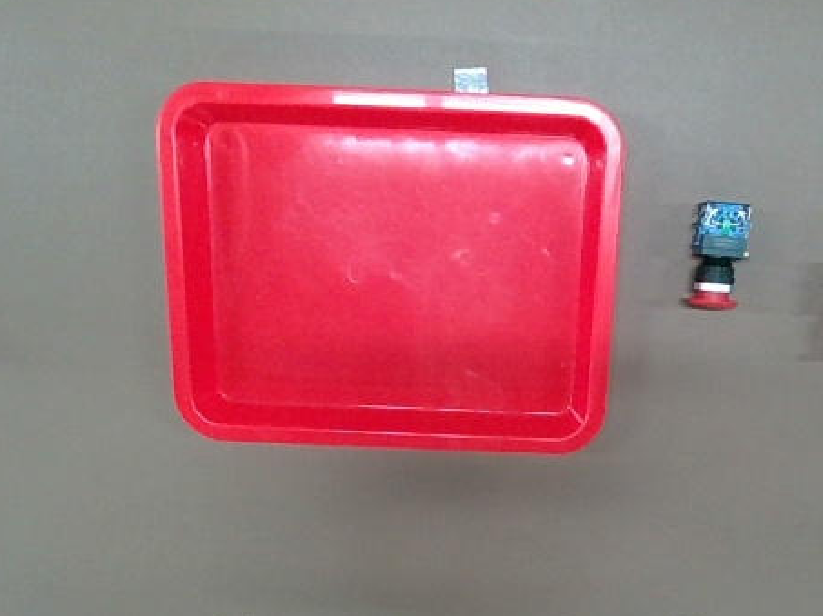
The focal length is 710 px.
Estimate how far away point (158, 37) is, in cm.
50.3
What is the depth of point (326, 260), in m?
0.54
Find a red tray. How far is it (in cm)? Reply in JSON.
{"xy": [391, 260], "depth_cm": 54.0}
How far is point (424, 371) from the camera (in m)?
0.56
